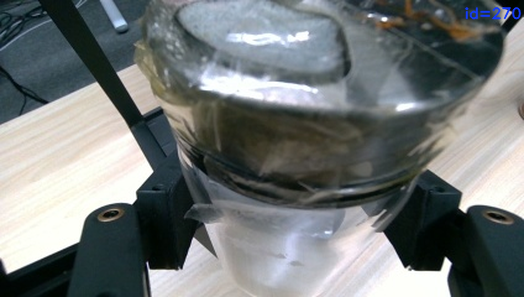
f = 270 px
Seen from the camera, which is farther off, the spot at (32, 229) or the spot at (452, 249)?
the spot at (32, 229)
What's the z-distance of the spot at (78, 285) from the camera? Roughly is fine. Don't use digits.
forty-eight millimetres
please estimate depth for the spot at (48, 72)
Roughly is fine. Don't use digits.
one thousand three hundred four millimetres
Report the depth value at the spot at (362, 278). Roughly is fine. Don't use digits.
two hundred fifty-five millimetres
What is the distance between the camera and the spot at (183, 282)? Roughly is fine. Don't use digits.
two hundred fifty-seven millimetres
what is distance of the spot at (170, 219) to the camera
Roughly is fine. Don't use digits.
seventy-four millimetres
